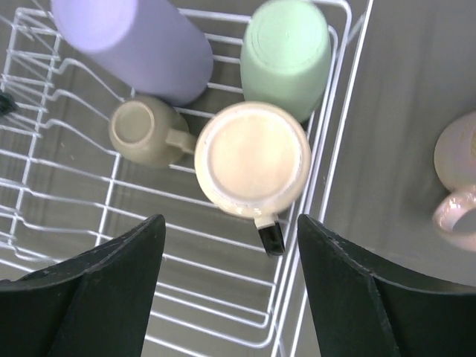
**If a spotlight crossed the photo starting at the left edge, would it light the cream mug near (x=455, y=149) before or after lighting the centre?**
After.

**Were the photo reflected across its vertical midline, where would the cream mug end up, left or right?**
Left.

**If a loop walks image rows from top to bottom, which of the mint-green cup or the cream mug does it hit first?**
The mint-green cup.

